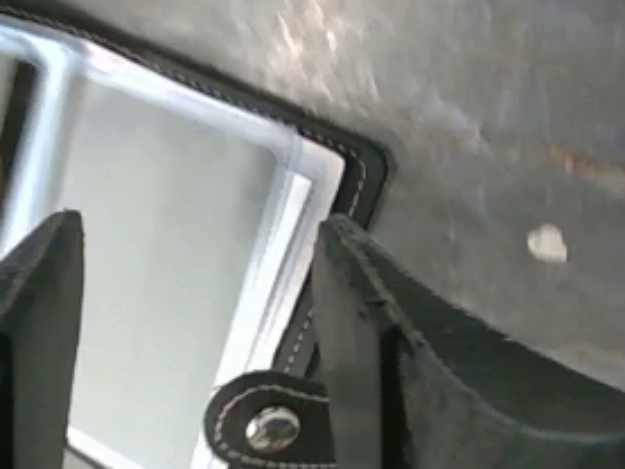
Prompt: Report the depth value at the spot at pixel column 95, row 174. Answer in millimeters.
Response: I'd say 195 mm.

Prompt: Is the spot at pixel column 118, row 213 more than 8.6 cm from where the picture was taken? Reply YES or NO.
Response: YES.

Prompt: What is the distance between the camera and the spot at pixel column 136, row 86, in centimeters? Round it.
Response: It's about 19 cm away.

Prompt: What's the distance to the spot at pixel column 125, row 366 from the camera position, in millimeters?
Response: Roughly 204 mm.

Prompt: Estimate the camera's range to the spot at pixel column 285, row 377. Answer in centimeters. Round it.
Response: Around 19 cm.

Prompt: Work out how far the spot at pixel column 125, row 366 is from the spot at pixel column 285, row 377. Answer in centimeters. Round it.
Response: Just about 4 cm.

